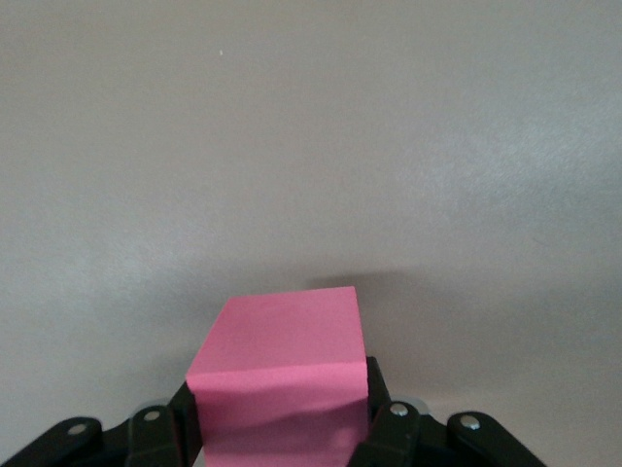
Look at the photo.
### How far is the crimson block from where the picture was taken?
Roughly 4.6 inches.

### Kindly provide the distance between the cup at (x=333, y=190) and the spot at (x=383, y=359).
I can't spot any cup.

